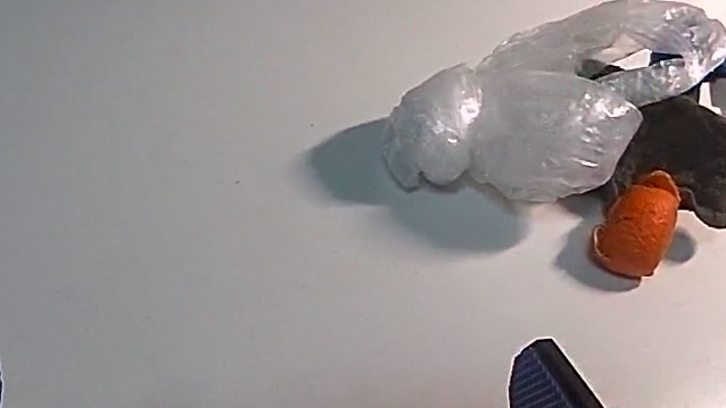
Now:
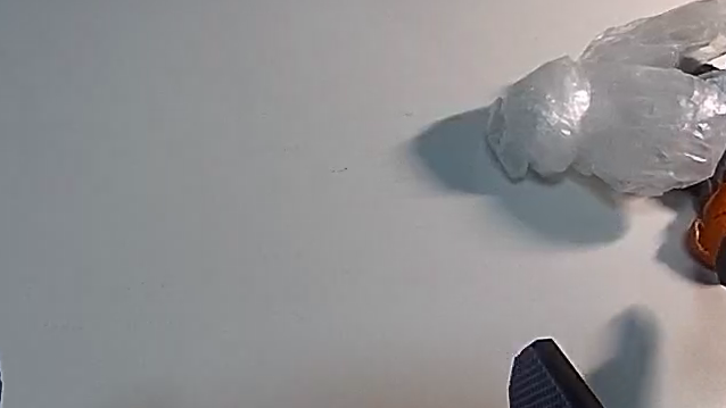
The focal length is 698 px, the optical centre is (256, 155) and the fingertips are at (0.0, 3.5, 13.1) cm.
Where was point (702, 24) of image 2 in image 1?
[608, 25]
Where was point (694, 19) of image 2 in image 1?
[600, 21]
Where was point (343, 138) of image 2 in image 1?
[250, 151]
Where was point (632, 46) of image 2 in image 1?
[530, 50]
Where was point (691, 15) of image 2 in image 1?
[598, 17]
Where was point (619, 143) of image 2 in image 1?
[511, 149]
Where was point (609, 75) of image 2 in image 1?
[501, 81]
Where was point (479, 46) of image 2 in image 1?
[396, 56]
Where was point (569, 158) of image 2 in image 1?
[460, 166]
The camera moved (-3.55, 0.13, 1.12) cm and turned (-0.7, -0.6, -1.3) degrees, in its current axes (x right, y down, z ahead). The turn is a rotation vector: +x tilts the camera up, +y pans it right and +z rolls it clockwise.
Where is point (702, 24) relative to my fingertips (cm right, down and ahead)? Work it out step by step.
Match in image 1: (608, 25)
Lens distortion: too large to triangulate
Estimated depth ≈ 23.4 cm
Right of the camera ≈ 17.8 cm
Down from the camera ≈ -5.2 cm
Offset = (right, down, depth) - fingertips = (17.8, -5.2, 23.4) - (0.0, 3.5, 13.1) = (17.8, -8.7, 10.3) cm
Between the fingers? no
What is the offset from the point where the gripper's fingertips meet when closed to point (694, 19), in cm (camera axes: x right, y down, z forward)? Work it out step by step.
Match in image 1: (600, 21)
Lens distortion: too large to triangulate
Estimated depth ≈ 23.9 cm
Right of the camera ≈ 17.8 cm
Down from the camera ≈ -5.5 cm
Offset = (right, down, depth) - fingertips = (17.8, -5.5, 23.9) - (0.0, 3.5, 13.1) = (17.8, -9.0, 10.8) cm
Between the fingers? no
